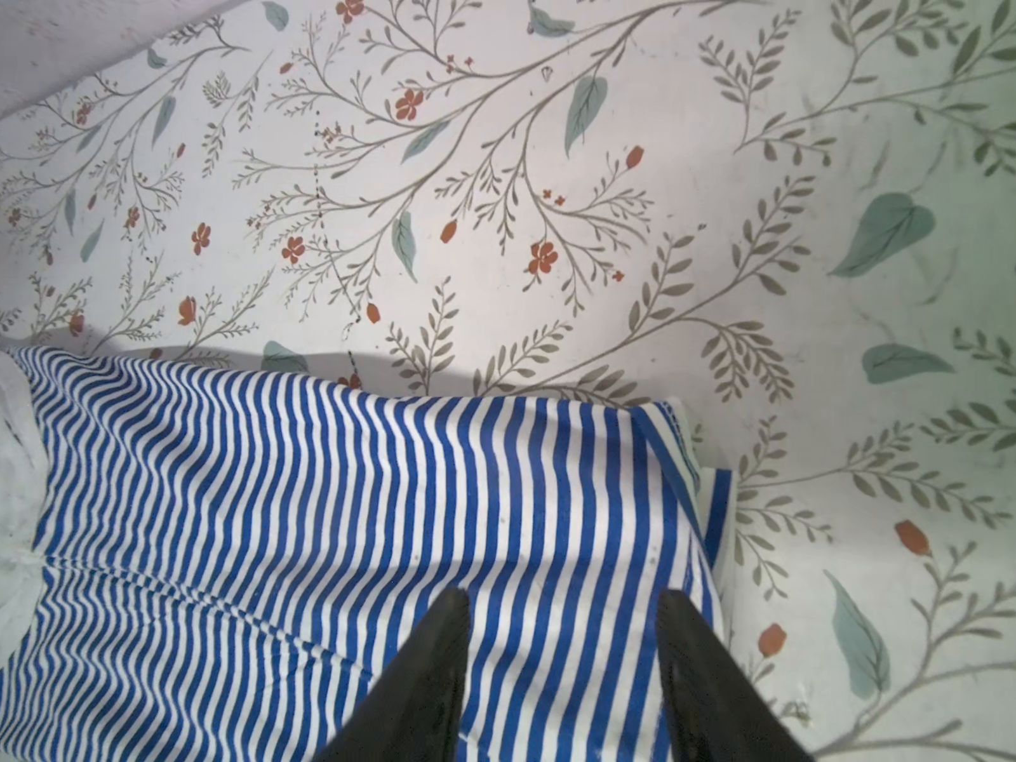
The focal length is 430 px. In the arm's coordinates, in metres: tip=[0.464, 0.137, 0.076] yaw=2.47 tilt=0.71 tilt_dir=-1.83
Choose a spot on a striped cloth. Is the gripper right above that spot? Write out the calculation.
Striped cloth: pixel (268, 514)
Where the gripper would land: (615, 562)
Offset right in the picture ≈ -0.164 m
Offset up in the picture ≈ 0.007 m
Picture right, in the arm's axes = (cos(yaw), sin(yaw)) = (cos(2.47), sin(2.47)) = (-0.783, 0.622)
Picture up, in the arm's axes = (-sin(yaw), cos(yaw)) = (-0.622, -0.783)
Move = offset right × picture right + offset up × picture up = -0.164 × (-0.783, 0.622) + 0.007 × (-0.622, -0.783) = (0.124, -0.107) m
Target = tip + move = (0.464, 0.137) + (0.124, -0.107) = (0.588, 0.030) m
Distance to move = √(0.124² + (-0.107)²) = 0.164 m
Lined up (within 0.02 m)? 0.164 ≥ 0.02, so no
